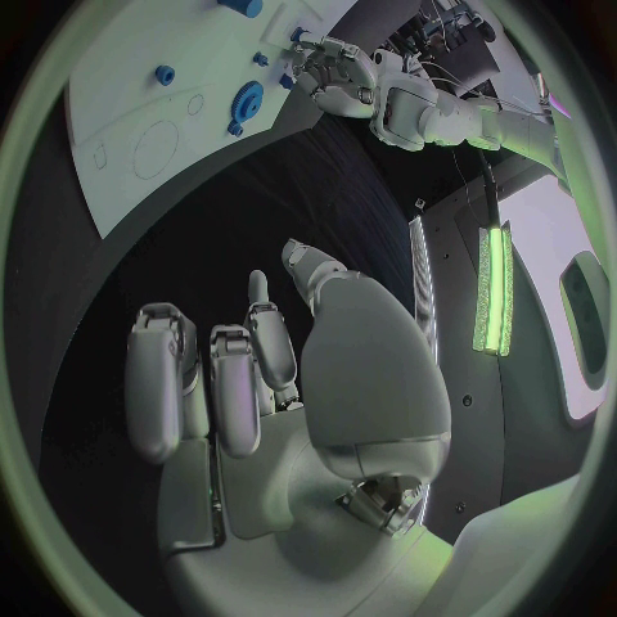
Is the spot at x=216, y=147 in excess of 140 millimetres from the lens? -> Yes.
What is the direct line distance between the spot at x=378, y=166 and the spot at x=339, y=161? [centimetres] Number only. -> 136.9
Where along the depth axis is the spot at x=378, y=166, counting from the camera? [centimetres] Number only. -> 234.7
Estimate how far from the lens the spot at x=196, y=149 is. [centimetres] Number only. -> 18.6
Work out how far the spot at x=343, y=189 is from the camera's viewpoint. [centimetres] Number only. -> 139.4
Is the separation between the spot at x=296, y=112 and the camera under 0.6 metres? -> Yes.
